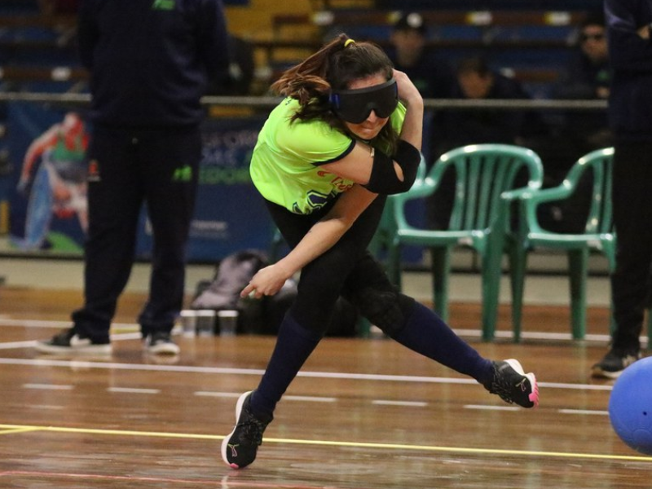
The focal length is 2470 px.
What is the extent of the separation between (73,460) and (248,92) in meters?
15.1

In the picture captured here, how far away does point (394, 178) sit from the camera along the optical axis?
7253mm

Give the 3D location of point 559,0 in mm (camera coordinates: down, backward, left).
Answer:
(-2918, -29550, -2791)

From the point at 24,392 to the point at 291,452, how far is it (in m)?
2.75

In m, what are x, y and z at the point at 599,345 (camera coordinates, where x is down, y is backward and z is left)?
(0.58, -14.22, -1.57)

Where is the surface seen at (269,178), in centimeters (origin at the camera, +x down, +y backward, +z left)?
(-20, -753, 17)

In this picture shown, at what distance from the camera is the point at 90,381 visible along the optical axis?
36.0 feet

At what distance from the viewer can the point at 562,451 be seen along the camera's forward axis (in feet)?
26.0

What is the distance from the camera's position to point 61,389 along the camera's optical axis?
410 inches

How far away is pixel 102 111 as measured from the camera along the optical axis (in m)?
12.5

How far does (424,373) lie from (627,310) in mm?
1127

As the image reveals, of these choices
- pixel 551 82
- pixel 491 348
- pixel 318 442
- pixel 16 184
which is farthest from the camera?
pixel 551 82

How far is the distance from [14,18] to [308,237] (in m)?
25.5

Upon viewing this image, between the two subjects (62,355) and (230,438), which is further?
(62,355)

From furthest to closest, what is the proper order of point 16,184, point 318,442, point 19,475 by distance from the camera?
point 16,184 → point 318,442 → point 19,475

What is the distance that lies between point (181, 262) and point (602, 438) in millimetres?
4719

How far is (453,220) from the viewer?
1560 cm

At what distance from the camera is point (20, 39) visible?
3187 centimetres

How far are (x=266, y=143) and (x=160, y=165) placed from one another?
16.8ft

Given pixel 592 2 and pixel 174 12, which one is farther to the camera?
pixel 592 2

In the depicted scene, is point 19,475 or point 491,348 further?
point 491,348

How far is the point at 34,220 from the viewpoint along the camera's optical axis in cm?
1960

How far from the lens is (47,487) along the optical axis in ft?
21.3
